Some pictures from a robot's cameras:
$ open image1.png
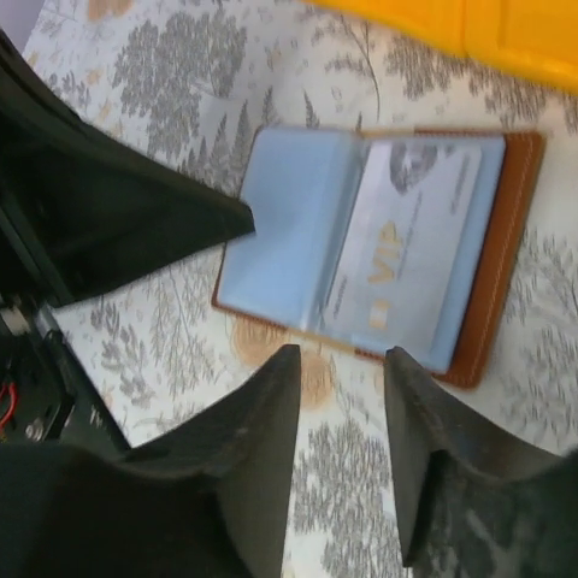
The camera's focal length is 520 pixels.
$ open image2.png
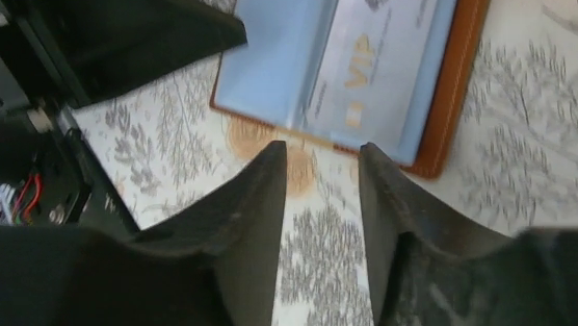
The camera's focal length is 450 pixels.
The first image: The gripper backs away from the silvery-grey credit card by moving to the left.
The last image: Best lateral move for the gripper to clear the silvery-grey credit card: left.
